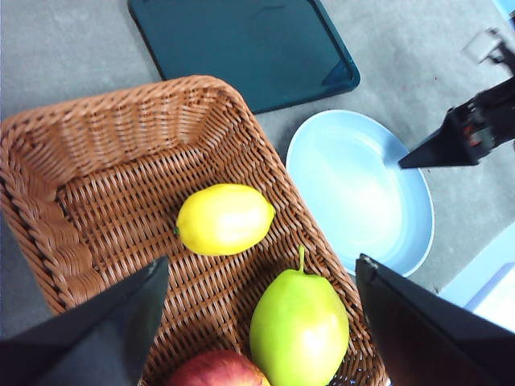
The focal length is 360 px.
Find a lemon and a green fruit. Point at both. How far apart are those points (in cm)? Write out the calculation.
Lemon: pixel (225, 218), depth ≈ 27.4 cm
Green fruit: pixel (299, 329), depth ≈ 26.1 cm
Difference across the image ≈ 9.5 cm
Depth difference = 27.4 - 26.1 = 1.3 cm
Straight-line distance = √(difference across the image² + depth difference²) = √(9.5² + 1.3²) = 9.6 cm
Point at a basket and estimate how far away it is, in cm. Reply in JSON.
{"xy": [105, 137], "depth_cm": 28.7}
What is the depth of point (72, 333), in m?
0.081
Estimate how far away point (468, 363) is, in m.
0.074
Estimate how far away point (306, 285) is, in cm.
28.0
